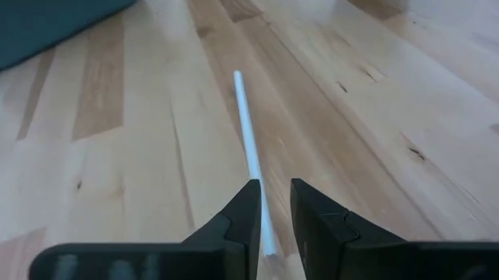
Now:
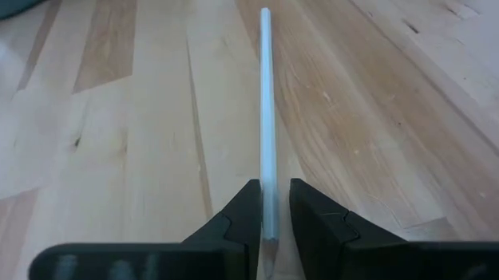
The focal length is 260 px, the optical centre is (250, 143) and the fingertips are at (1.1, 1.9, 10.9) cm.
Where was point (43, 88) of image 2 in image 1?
[42, 137]
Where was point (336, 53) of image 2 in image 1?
[288, 107]
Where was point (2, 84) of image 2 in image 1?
[2, 134]
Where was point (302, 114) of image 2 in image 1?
[262, 157]
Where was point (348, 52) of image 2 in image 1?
[297, 106]
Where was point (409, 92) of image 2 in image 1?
[339, 138]
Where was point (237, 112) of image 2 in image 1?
[214, 157]
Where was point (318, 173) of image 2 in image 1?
[275, 203]
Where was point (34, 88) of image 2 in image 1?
[34, 138]
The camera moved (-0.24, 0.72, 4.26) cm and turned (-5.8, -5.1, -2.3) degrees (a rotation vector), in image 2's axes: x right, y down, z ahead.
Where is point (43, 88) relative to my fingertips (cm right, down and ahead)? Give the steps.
Match in image 1: (42, 137)
Lens distortion: small
Without the rotation = (42, 137) rotated by (5.8, 5.1, 2.3) degrees = (77, 104)
Shift in x = 77 - 43 = 34 px
Pixels from centre = 77 - 250 = -173 px
Depth = (focal length * move right - pixels from centre * move ahead) / shift = (260 * (-0.24) - (-173) * 4.26) / 34 = (-62.4 - (-736.98)) / 34 = 674.58 / 34 = 19.8 cm
Right of the camera: about -16.0 cm
Down from the camera: about -4.3 cm
From the fingertips = (right, down, depth) - fingertips = (-16.0, -4.3, 19.8) - (1.1, 1.9, 10.9) = (-17.1, -6.2, 8.9) cm
Between the fingers? no
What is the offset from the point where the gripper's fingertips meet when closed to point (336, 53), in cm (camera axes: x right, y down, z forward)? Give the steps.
Match in image 1: (288, 107)
Lens distortion: small
Without the rotation = (288, 107) rotated by (5.8, 5.1, 2.3) degrees = (315, 81)
Shift in y = 81 - 53 = 28 px
Pixels from centre = 81 - 143 = -62 px
Depth = (focal length * move down - pixels from centre * move ahead) / shift = (260 * 0.72 - (-62) * 4.26) / 28 = (187.2 - (-264.12)) / 28 = 451.32 / 28 = 16.1 cm
Right of the camera = (x - centre x) * depth / focal length = (336 - 250) * 16.1 / 260 = 5.3 cm
Down from the camera = (y - centre y) * depth / focal length = (53 - 143) * 16.1 / 260 = -5.6 cm
From the fingertips = (right, down, depth) - fingertips = (5.3, -5.6, 16.1) - (1.1, 1.9, 10.9) = (4.2, -7.5, 5.2) cm
Between the fingers? no
